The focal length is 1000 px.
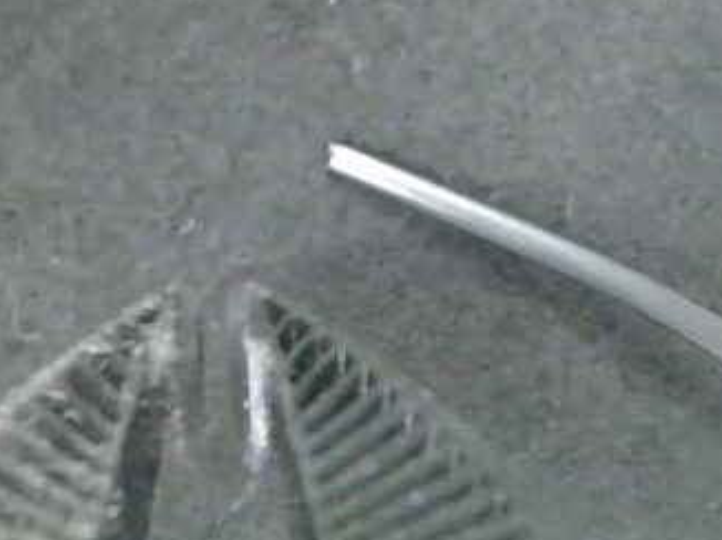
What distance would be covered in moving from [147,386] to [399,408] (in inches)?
1.11

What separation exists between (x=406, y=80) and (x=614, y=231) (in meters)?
0.04

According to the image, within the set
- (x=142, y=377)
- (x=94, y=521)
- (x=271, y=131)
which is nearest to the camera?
(x=94, y=521)

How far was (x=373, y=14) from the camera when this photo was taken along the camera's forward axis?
0.454ft

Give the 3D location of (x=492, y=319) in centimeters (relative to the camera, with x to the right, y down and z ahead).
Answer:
(1.9, 0.7, 14.9)

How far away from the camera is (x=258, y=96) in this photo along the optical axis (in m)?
0.14

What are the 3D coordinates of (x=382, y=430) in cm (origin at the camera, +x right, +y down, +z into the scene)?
(0.2, 1.7, 10.5)

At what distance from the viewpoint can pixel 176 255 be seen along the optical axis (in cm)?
14.2

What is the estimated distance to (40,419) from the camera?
0.10 meters

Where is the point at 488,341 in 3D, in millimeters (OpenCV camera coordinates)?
(19, 11, 150)

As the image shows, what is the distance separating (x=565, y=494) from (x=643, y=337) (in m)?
0.03

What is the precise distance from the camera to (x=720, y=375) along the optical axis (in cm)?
15.6

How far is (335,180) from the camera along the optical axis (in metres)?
0.14

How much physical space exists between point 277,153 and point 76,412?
5.1cm

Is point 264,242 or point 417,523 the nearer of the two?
point 417,523

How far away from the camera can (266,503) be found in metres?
0.15

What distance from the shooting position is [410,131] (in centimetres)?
14.2

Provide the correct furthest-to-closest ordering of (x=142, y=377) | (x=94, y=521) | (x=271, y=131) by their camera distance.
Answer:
1. (x=271, y=131)
2. (x=142, y=377)
3. (x=94, y=521)

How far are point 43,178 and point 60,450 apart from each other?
0.05m

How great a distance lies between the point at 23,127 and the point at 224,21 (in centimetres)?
3.2

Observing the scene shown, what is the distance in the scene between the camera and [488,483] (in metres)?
0.10

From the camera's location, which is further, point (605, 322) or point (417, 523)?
point (605, 322)
